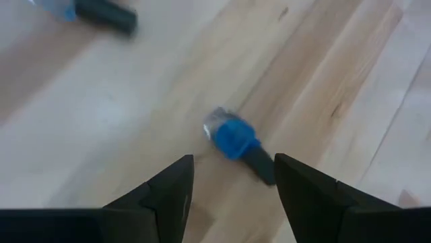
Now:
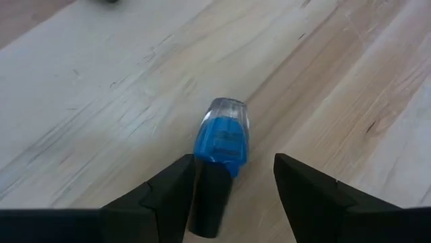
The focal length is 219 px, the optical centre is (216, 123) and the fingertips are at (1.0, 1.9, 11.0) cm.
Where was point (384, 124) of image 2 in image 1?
[343, 108]
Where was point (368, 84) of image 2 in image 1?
[330, 81]
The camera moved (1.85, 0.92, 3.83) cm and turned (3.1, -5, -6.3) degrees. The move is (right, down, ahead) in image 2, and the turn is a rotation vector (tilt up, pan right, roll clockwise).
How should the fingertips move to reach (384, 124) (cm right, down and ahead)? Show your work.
In image 1: (343, 108)
Lens distortion: small
Without the rotation = (343, 108) rotated by (-3.1, 5, 6.3) degrees = (370, 135)
Shift in x = 370 - 384 = -14 px
Pixels from centre = 370 - 216 = 154 px
Depth = (focal length * move right - pixels from centre * move ahead) / shift = (219 * 1.85 - 154 * 3.83) / (-14) = (405.15 - 589.82) / (-14) = -184.67 / (-14) = 13.2 cm
Right of the camera = (x - centre x) * depth / focal length = (384 - 216) * 13.2 / 219 = 10.1 cm
Down from the camera = (y - centre y) * depth / focal length = (124 - 123) * 13.2 / 219 = 0.1 cm
From the fingertips = (right, down, depth) - fingertips = (10.1, 0.1, 13.2) - (1.0, 1.9, 11.0) = (9.1, -1.8, 2.2) cm
Between the fingers? no
